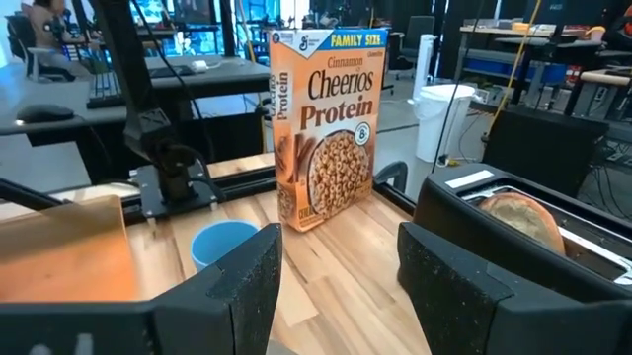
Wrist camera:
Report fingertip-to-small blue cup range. 297 millimeters.
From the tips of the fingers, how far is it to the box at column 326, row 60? 379 millimeters.
